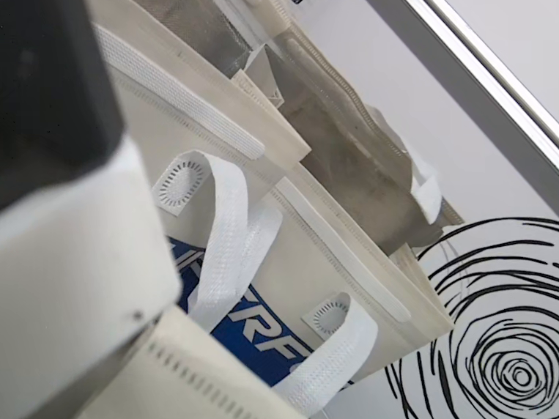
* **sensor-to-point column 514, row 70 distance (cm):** 62.7
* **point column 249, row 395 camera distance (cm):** 9.0
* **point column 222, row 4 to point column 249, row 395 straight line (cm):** 25.5
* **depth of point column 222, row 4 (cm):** 29.6
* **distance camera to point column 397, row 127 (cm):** 67.6
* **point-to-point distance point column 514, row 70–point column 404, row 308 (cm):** 40.5
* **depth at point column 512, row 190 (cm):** 64.6
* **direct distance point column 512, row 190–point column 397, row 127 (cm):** 14.8
